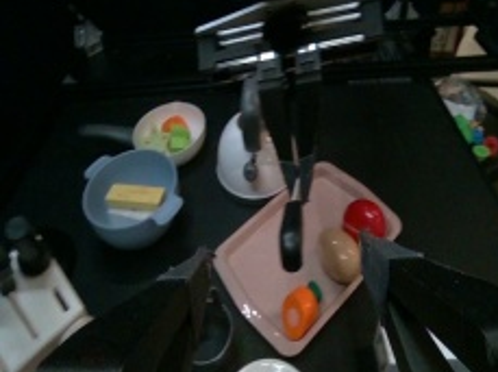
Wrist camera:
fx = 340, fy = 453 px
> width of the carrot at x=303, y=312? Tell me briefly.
36 millimetres wide.
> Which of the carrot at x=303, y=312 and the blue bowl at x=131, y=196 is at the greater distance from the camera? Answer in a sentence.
That's the blue bowl.
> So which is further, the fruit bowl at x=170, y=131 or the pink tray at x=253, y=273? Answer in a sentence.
It's the fruit bowl.
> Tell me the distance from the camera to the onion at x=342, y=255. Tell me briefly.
Depth: 382 millimetres.
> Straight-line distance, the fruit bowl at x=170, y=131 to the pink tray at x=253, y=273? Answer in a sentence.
The distance is about 228 millimetres.
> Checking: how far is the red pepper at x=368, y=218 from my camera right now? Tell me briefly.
Roughly 402 millimetres.
